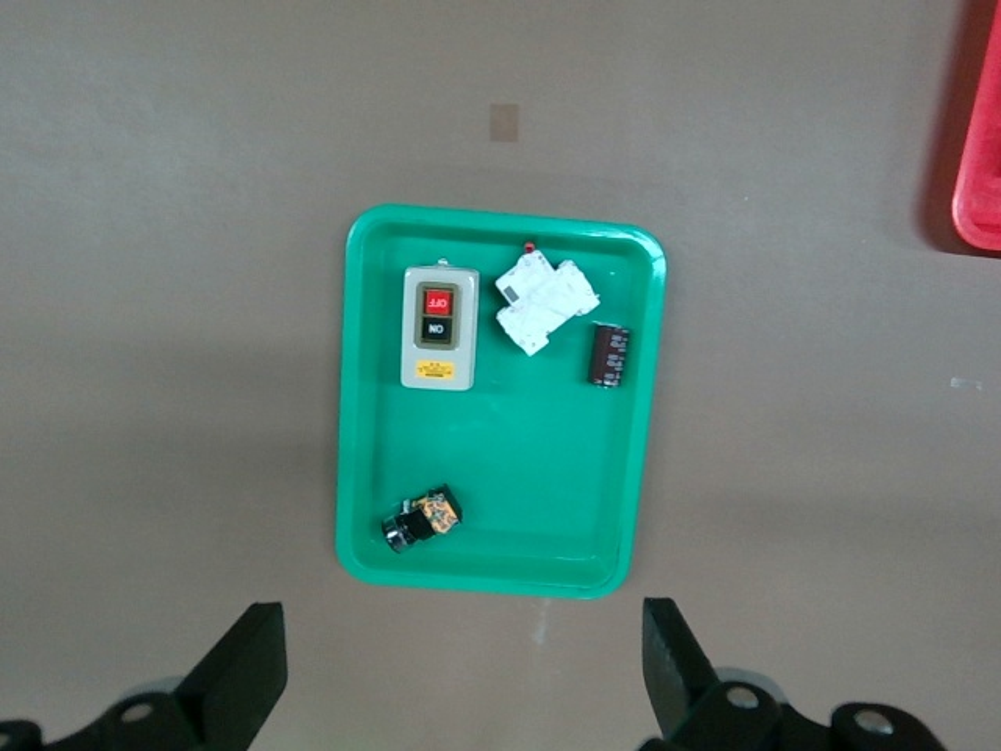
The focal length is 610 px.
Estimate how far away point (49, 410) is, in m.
0.545
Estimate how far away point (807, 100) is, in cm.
50.1
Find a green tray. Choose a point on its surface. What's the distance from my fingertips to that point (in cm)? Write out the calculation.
Where the fingertips would meet: pixel (467, 611), depth ~ 16.4 cm
Green tray: pixel (537, 449), depth ~ 55.3 cm
Forward = object depth - fingertip depth = 55.3 - 16.4 = 38.9 cm
Right of the fingertips ~ 3.9 cm
Down from the fingertips ~ -0.1 cm
Straight-line distance = sqrt(forward**2 + right**2 + down**2) = sqrt(38.9**2 + 3.9**2 + (-0.1)**2) = 39.1 cm
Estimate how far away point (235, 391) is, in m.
0.543
